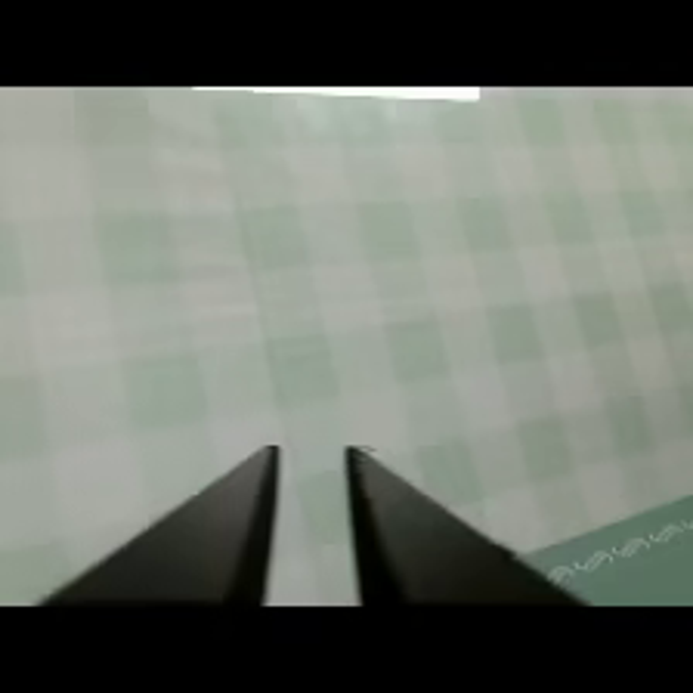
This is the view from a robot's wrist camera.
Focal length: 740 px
### Tell me how far into the scene the spot at (159, 208) sits, measured from the camera. I need it in mm.
394 millimeters

### The spot at (645, 193) — depth, in mm?
573 millimeters

### What distance separates the spot at (159, 208) from the spot at (54, 416), in mm?
123 millimeters

